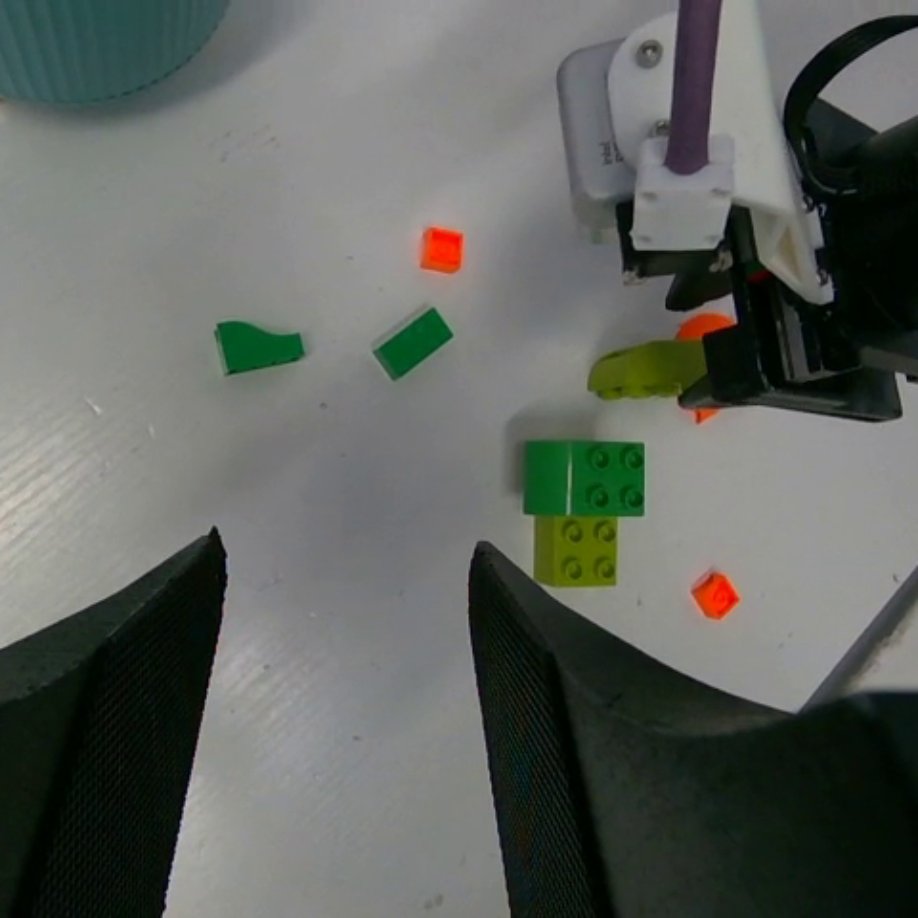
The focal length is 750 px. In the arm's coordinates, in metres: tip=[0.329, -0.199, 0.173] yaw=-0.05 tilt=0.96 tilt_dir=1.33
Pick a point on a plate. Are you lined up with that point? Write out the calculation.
Plate: pixel (414, 343)
Going straight down, the gripper lands at: (255, 528)
Gap right in the image ≈ 0.064 m
Gap up in the image ≈ 0.078 m
Image right, in the arm's axes = (cos(yaw), sin(yaw)) = (cos(-0.05), sin(-0.05)) = (0.999, -0.050)
Image up, in the arm's axes = (-sin(yaw), cos(yaw)) = (0.050, 0.999)
Move = gap right * image right + gap up * image up = 0.064 * (0.999, -0.050) + 0.078 * (0.050, 0.999) = (0.068, 0.075) m
Goal = tip + move = (0.329, -0.199) + (0.068, 0.075) = (0.397, -0.124) m
Length of the move = sqrt(0.068^2 + 0.075^2) = 0.101 m
Lined up (within 0.02 m)? 0.101 >= 0.02, so no
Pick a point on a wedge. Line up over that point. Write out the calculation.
Wedge: pixel (259, 349)
Going straight down, the gripper lands at: (255, 528)
Gap right in the image ≈ -0.002 m
Gap up in the image ≈ 0.070 m
Image right, in the arm's axes = (cos(yaw), sin(yaw)) = (cos(-0.05), sin(-0.05)) = (0.999, -0.050)
Image up, in the arm's axes = (-sin(yaw), cos(yaw)) = (0.050, 0.999)
Move = gap right * image right + gap up * image up = -0.002 * (0.999, -0.050) + 0.070 * (0.050, 0.999) = (0.002, 0.070) m
Goal = tip + move = (0.329, -0.199) + (0.002, 0.070) = (0.331, -0.129) m
Length of the move = sqrt(0.002^2 + 0.070^2) = 0.070 m
Lined up before moving (within 0.02 m)? 0.070 >= 0.02, so no
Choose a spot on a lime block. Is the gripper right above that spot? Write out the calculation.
Lime block: pixel (576, 547)
Going straight down, the gripper lands at: (255, 528)
Gap right in the image ≈ 0.138 m
Gap up in the image ≈ -0.008 m
Image right, in the arm's axes = (cos(yaw), sin(yaw)) = (cos(-0.05), sin(-0.05)) = (0.999, -0.050)
Image up, in the arm's axes = (-sin(yaw), cos(yaw)) = (0.050, 0.999)
Move = gap right * image right + gap up * image up = 0.138 * (0.999, -0.050) + (-0.008) * (0.050, 0.999) = (0.137, -0.015) m
Goal = tip + move = (0.329, -0.199) + (0.137, -0.015) = (0.466, -0.214) m
Length of the move = sqrt(0.137^2 + (-0.015)^2) = 0.138 m
Lined up (within 0.02 m)? 0.138 >= 0.02, so no
